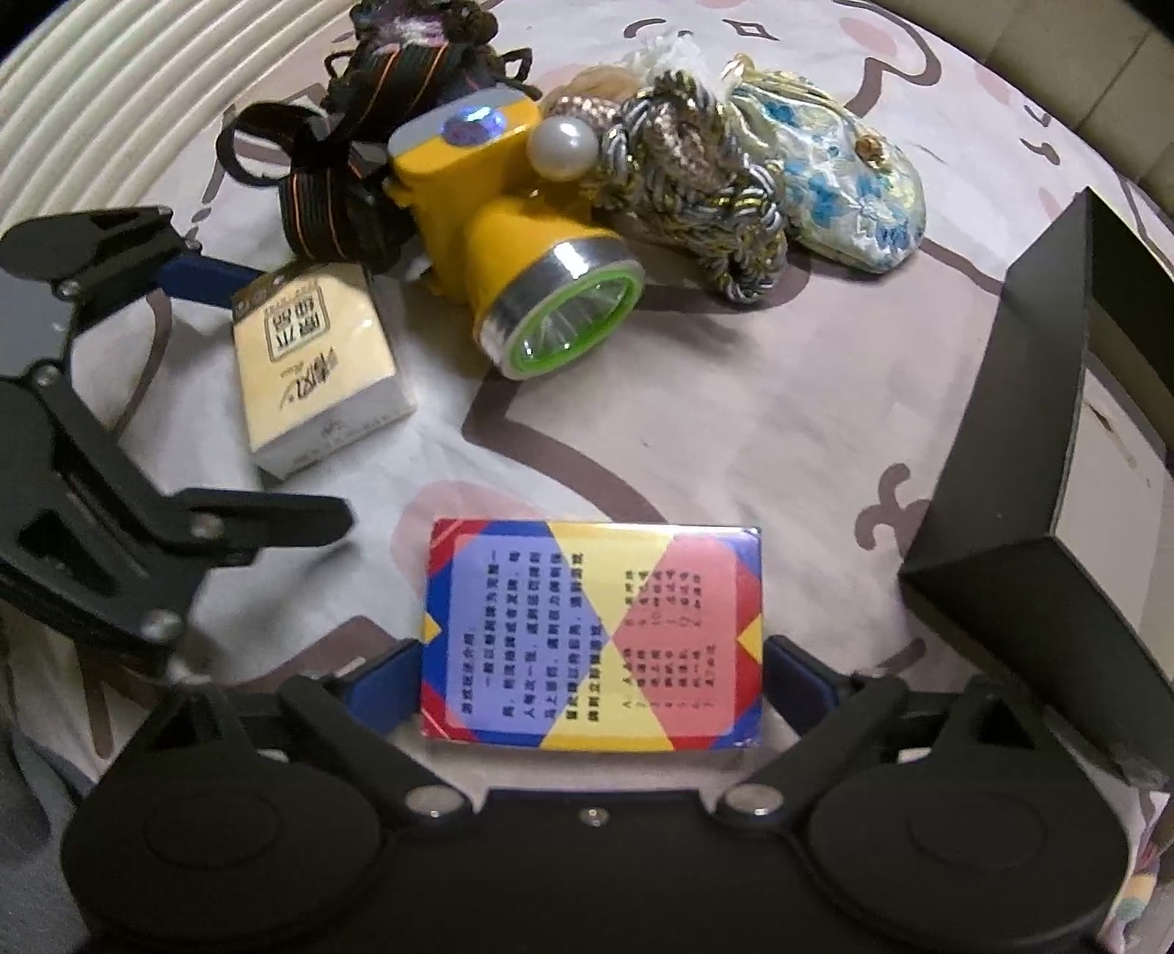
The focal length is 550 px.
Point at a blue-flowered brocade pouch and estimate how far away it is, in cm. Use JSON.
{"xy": [844, 191], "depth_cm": 16.1}
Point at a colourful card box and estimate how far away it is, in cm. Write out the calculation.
Position in the image: (588, 639)
Opposite edges: (421, 633), (763, 642)
Apparent size = √((763 - 421)² + (642 - 633)²) = 342 px
Real size ≈ 8.1 cm
Depth = focal length · real size / apparent size = 550 · 8.1 / 342 = 13.0 cm
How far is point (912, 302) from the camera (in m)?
0.181
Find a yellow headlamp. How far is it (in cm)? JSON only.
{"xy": [529, 250], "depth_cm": 12.4}
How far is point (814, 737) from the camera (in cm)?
6.8
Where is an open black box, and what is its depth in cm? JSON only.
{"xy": [1028, 456], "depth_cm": 10.9}
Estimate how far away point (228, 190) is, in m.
0.210
